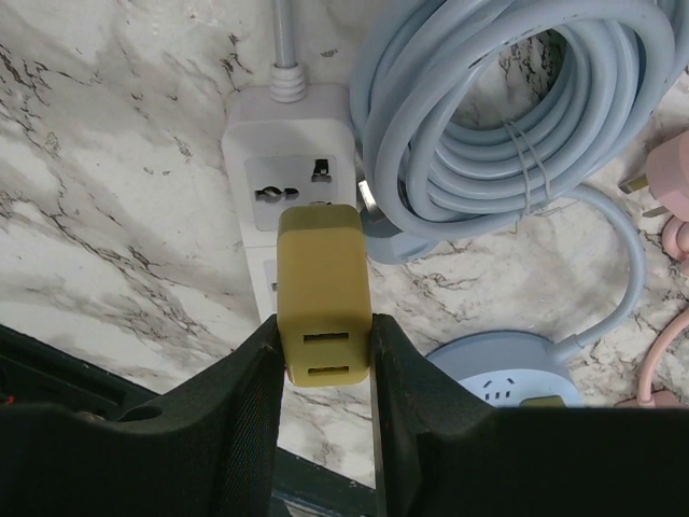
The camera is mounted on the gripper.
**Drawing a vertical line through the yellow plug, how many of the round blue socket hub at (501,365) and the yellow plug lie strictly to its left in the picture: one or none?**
None

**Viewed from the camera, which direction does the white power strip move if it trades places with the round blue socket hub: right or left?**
Right

